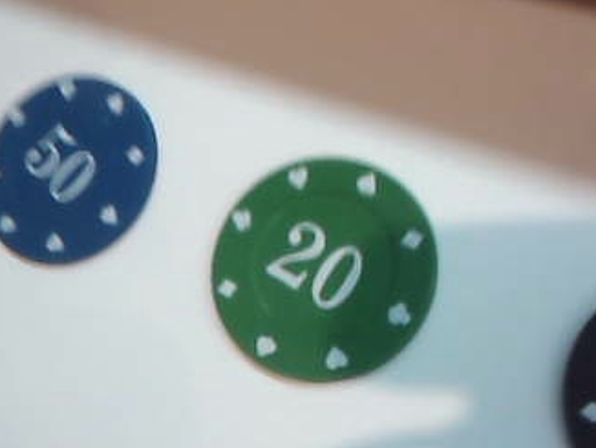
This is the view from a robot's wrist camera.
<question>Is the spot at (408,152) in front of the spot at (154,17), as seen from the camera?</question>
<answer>yes</answer>
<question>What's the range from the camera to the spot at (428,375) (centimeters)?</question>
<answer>about 12.9 cm</answer>
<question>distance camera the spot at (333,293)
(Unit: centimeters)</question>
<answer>about 13.7 cm</answer>
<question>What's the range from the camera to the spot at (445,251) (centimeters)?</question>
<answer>about 13.4 cm</answer>
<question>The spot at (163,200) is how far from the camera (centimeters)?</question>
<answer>about 15.2 cm</answer>
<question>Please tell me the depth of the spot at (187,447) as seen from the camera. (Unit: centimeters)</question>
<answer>about 13.8 cm</answer>
